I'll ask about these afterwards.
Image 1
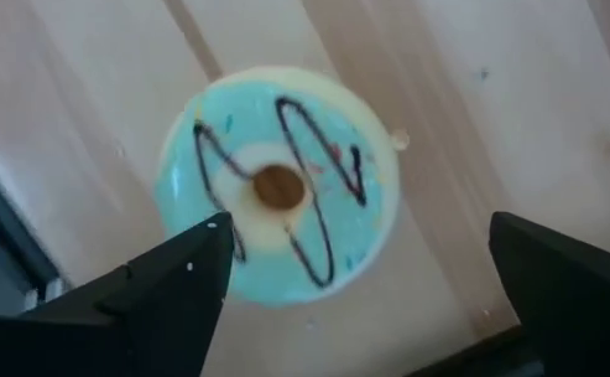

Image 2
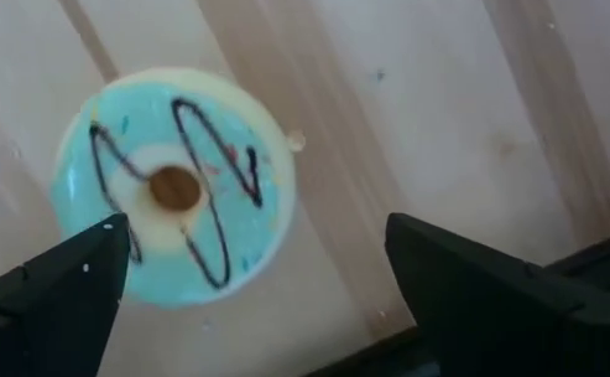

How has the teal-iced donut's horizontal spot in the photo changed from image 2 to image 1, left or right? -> right
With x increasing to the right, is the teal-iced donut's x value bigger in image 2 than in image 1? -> no
